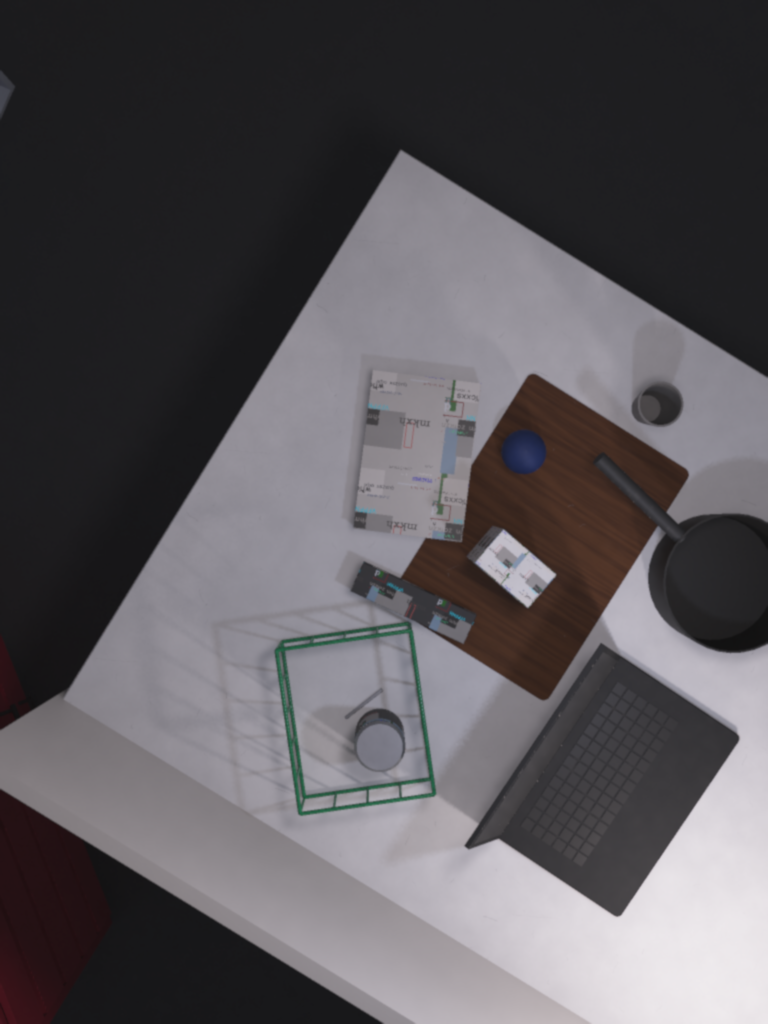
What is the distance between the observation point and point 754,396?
1.860 metres

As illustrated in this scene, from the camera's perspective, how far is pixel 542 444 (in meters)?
1.806

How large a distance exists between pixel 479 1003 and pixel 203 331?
1.440 meters

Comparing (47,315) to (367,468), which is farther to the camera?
(47,315)

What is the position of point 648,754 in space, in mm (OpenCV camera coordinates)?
(400, 367, 1855)

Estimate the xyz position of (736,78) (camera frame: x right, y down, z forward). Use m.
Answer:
(0.725, -0.892, 2.524)

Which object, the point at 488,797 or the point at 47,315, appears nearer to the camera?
the point at 488,797

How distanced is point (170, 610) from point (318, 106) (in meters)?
1.199

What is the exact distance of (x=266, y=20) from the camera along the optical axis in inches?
99.16

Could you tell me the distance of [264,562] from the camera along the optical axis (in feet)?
6.107

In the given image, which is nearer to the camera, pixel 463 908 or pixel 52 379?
pixel 463 908

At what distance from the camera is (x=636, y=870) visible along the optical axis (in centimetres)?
185.8

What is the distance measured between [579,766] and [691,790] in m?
0.174

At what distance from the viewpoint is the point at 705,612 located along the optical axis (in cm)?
186.1

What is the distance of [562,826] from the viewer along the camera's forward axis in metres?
1.856

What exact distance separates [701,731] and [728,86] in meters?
1.399

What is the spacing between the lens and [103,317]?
252.7 centimetres
